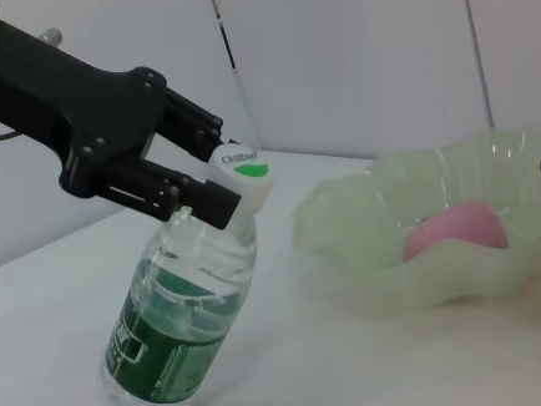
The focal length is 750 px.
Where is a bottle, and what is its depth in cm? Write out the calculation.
Pixel: (191, 282)
Edge pixels: (140, 263), (238, 312)
Size in pixels = sqrt((238 - 140)^2 + (312 - 263)^2) = 110 px
Physical size: about 5.6 cm
Distance from the camera = focal length * physical size / size in pixels = 750 * 5.6 / 110 = 38.2 cm
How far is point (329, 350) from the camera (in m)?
0.47
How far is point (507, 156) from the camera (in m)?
0.57
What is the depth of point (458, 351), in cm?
42.3
